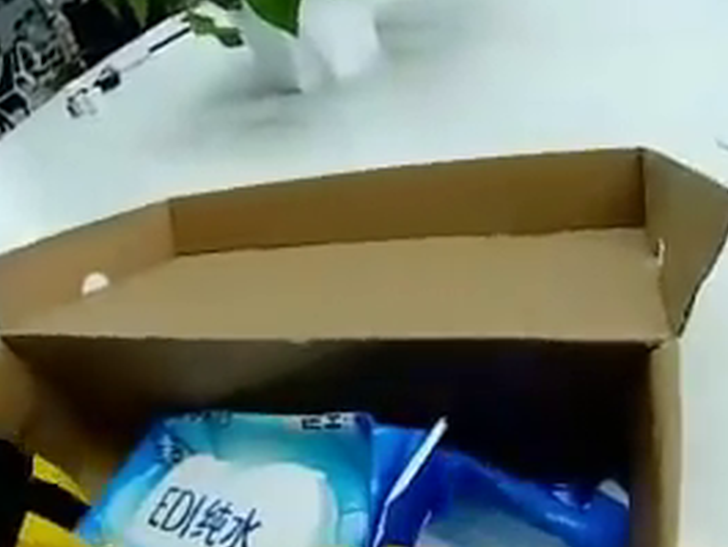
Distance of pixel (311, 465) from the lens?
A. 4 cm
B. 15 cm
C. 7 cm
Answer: B.
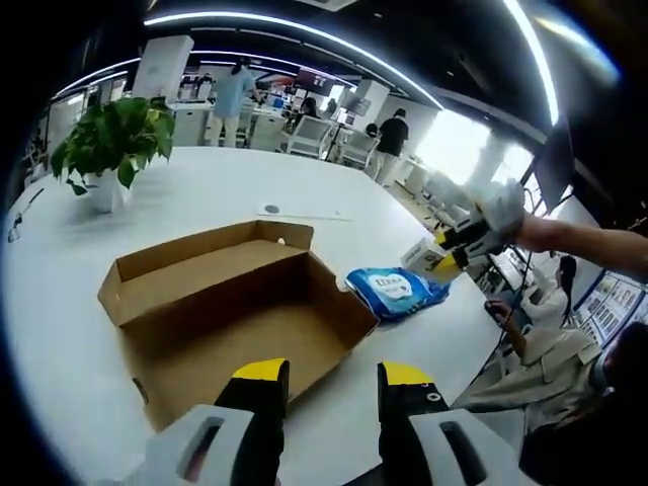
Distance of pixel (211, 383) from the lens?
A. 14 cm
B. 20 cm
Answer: B.
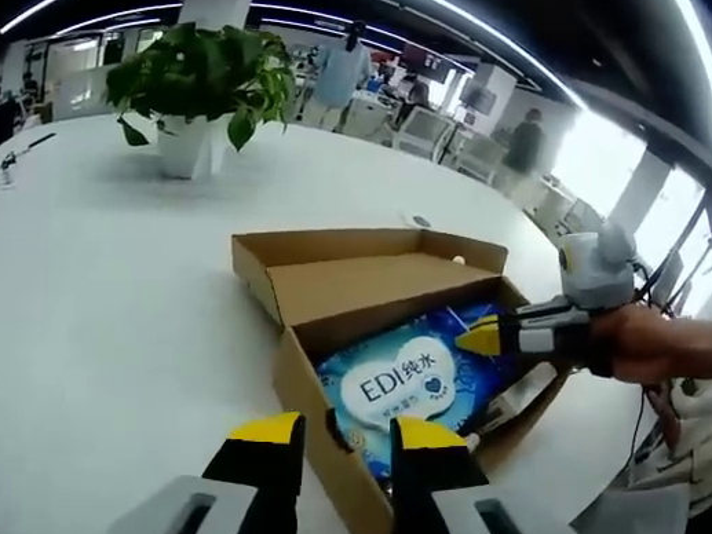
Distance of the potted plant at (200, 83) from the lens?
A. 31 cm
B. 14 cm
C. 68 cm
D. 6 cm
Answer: A.
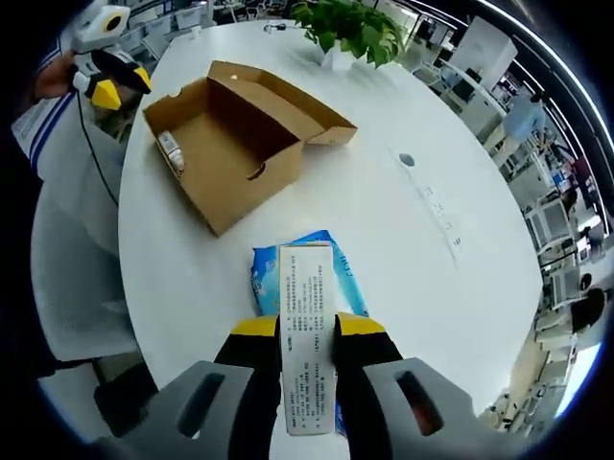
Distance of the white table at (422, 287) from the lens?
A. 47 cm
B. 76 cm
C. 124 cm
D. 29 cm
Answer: D.
